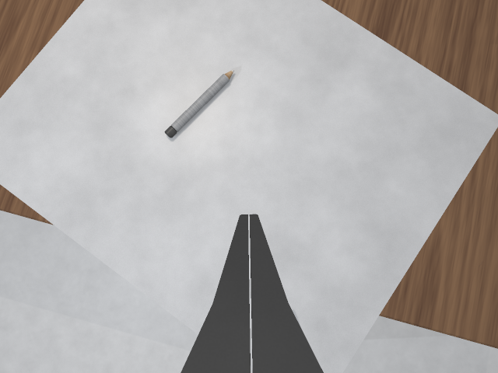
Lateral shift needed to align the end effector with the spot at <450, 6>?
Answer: Right 8.3 in.
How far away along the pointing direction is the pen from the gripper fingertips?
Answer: 6.2 in.
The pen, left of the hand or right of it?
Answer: Left.
